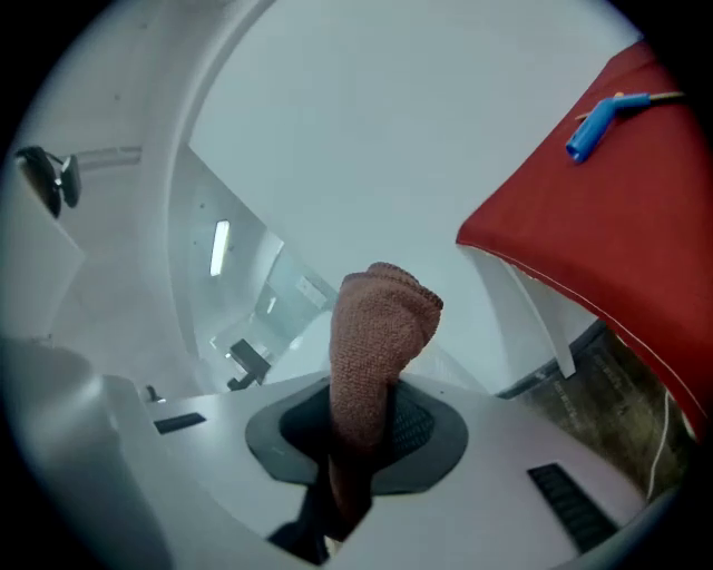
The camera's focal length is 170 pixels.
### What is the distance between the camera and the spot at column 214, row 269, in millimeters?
I'd estimate 2483 millimeters.

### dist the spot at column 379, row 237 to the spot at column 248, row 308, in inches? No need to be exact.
~184 inches

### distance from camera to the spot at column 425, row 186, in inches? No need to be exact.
Roughly 14 inches.

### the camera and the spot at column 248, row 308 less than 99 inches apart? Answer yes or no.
No.

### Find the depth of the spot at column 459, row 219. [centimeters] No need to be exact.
Approximately 37 centimeters.

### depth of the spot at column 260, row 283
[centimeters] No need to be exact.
That's 349 centimeters.

